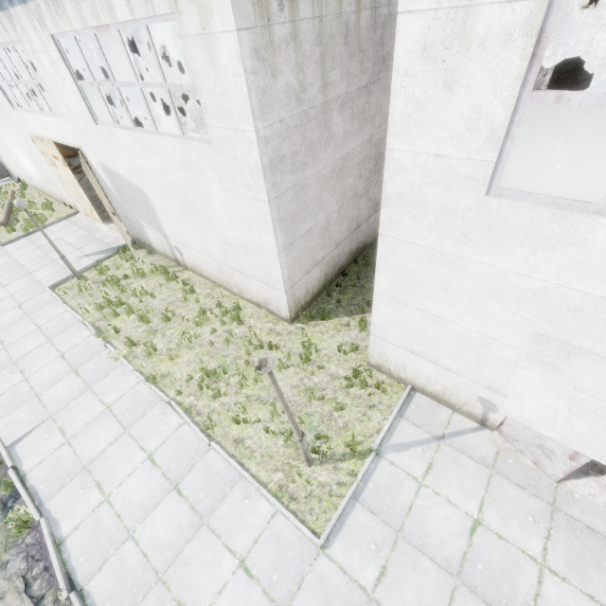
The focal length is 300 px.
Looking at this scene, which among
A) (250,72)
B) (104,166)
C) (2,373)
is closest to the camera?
(250,72)

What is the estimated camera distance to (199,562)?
17.6 feet

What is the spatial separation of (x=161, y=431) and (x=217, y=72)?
754 centimetres

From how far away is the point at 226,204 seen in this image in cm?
752

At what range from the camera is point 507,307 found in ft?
14.9

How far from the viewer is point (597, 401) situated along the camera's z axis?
3.71 meters

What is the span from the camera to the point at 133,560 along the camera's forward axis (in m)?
5.48

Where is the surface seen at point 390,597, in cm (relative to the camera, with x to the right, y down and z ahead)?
(139, 469, 482)

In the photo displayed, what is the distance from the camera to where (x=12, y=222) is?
16719 mm

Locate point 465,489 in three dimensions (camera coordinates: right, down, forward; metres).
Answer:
(3.09, 3.54, 5.77)

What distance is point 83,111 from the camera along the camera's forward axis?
30.3 feet

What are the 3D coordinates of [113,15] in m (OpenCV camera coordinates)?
(-3.77, -5.71, 6.02)

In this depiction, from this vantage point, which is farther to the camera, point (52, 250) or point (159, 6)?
point (52, 250)

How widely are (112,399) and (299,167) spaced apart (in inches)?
297

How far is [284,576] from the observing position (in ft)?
16.8

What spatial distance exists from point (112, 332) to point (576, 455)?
11.5 metres

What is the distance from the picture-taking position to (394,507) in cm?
566

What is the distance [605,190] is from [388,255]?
9.16m

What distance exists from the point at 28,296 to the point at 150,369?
7201mm

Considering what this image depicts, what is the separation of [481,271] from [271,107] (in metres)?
4.67

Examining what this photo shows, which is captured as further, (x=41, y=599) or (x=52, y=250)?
(x=52, y=250)

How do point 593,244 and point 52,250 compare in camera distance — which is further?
point 52,250

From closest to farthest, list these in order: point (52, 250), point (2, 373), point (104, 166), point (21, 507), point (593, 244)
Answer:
point (593, 244), point (21, 507), point (2, 373), point (104, 166), point (52, 250)
